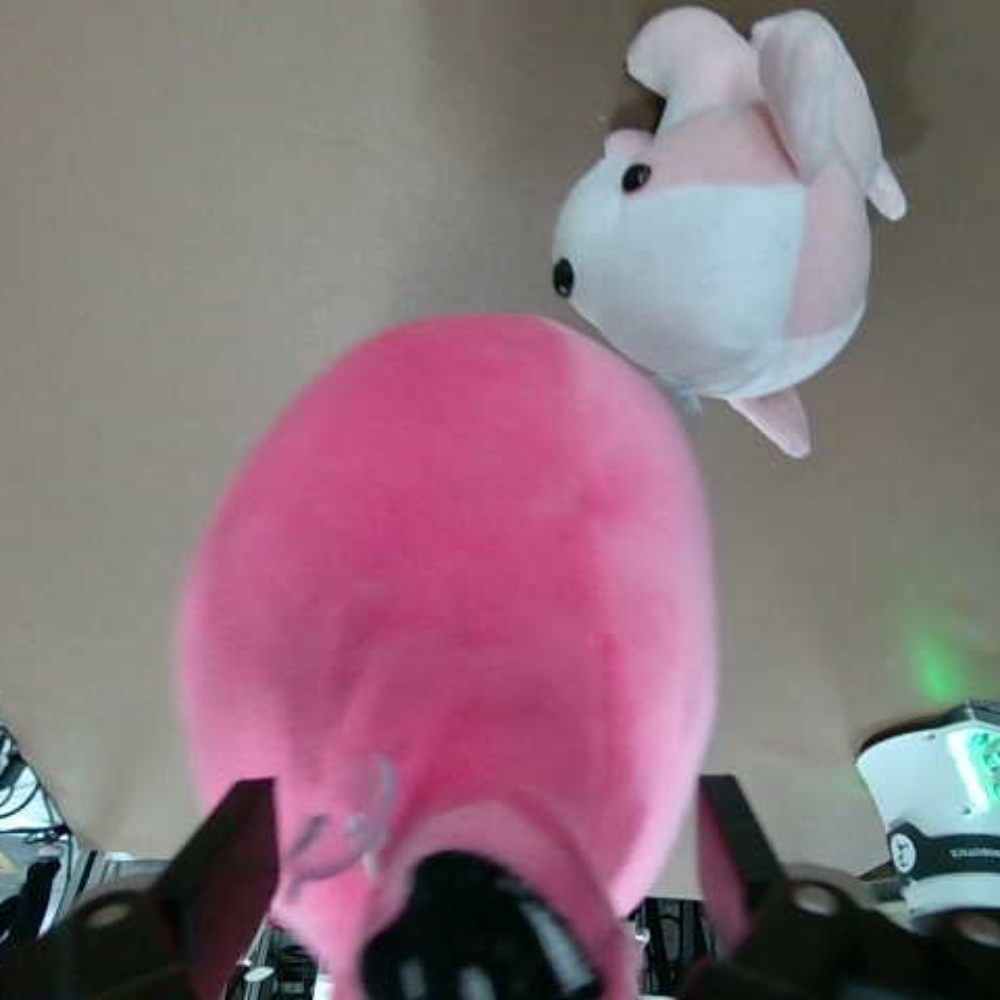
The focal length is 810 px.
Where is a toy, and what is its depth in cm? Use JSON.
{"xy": [463, 626], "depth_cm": 17.9}
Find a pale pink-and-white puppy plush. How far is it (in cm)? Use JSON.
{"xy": [736, 232], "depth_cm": 24.4}
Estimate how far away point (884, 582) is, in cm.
65.1
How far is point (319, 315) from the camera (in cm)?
46.6
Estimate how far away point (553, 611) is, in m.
0.182
